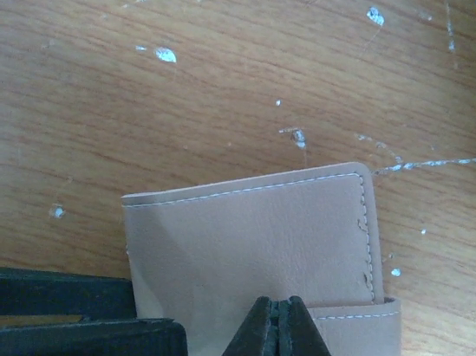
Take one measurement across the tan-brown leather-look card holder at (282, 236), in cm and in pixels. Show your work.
True size ≈ 7.3 cm
Edges: (142, 317), (382, 282)
Size in the image = √((382 - 142)² + (317 - 282)²) = 243 px
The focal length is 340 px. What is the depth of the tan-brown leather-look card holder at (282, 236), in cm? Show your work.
Depth = focal length × true size / size in the image = 340 × 7.3 / 243 = 10.2 cm
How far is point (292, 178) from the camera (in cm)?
10.0
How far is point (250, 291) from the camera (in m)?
0.100
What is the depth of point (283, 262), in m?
0.100
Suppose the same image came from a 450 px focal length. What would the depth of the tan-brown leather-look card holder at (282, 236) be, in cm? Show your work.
Depth = focal length × true size / size in the image = 450 × 7.3 / 243 = 13.5 cm
